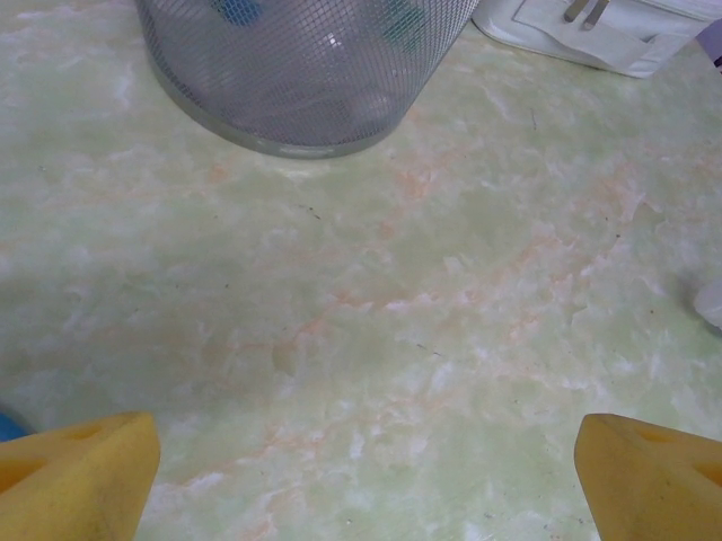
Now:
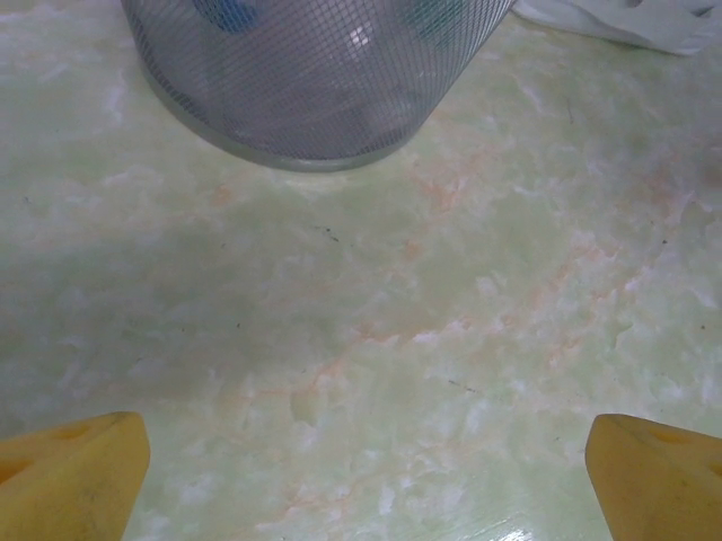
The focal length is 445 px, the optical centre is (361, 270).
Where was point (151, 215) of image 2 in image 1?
[152, 187]
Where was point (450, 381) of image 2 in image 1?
[418, 345]
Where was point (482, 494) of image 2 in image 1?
[445, 445]
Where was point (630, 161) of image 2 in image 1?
[587, 165]
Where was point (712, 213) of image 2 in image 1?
[661, 214]
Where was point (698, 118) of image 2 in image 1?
[650, 132]
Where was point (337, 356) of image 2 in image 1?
[316, 317]
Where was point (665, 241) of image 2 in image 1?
[618, 235]
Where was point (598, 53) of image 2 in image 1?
[560, 72]
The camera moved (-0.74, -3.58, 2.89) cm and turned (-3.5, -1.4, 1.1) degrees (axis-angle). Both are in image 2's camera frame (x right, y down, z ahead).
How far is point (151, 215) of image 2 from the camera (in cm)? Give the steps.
Match in image 1: (152, 187)
Lens distortion: small
With the camera's turn undone = (152, 187) rotated by (3.5, 1.4, -1.1) degrees = (161, 164)
Shift in y = 164 - 215 = -51 px
Pixels from centre = 164 - 270 = -106 px
Depth = (focal length * move down - pixels from centre * move ahead) / shift = (445 * (-3.58) - (-106) * 2.89) / (-51) = (-1593.1 - (-306.34)) / (-51) = -1286.76 / (-51) = 25.2 cm
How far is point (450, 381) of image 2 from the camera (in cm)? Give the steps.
Match in image 1: (418, 345)
Lens distortion: small
With the camera's turn undone = (418, 345) rotated by (3.5, 1.4, -1.1) degrees = (430, 316)
Shift in y = 316 - 381 = -65 px
Pixels from centre = 316 - 270 = 46 px
Depth = (focal length * move down - pixels from centre * move ahead) / shift = (445 * (-3.58) - 46 * 2.89) / (-65) = (-1593.1 - 132.94) / (-65) = -1726.04 / (-65) = 26.6 cm
